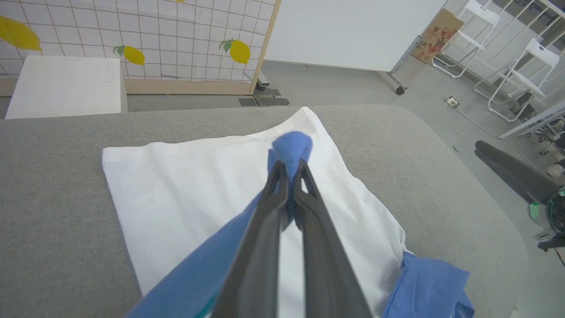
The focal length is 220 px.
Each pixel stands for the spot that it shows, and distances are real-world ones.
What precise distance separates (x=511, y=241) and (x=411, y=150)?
0.260 metres

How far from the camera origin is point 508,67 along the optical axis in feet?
7.919

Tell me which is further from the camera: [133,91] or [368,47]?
[368,47]

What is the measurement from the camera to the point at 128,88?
28.99 inches

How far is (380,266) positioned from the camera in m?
0.266

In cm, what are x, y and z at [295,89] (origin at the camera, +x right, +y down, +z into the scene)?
(7.3, -32.3, 114.2)

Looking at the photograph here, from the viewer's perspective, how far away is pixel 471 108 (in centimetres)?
199.6

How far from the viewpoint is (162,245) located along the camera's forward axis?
7.95 inches

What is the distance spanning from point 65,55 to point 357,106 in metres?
0.817

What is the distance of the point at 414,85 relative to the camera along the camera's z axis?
1.842m

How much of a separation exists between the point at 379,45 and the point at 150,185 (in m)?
1.508

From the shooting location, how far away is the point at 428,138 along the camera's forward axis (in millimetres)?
571

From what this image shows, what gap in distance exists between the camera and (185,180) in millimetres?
249

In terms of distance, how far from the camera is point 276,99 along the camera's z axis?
1.034m

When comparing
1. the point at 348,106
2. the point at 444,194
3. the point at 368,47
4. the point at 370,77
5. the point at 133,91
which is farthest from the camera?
the point at 370,77

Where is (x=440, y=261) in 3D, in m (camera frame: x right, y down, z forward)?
(0.207, 0.144, 0.272)

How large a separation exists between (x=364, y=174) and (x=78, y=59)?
2.662 ft

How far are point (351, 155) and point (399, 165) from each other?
115mm

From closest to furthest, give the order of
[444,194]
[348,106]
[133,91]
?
[444,194] → [348,106] → [133,91]

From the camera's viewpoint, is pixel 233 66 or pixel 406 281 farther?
pixel 233 66

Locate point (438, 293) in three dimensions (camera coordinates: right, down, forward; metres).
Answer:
(0.192, 0.174, 0.252)

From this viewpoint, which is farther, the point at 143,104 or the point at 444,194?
the point at 143,104

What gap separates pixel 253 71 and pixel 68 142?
730 millimetres
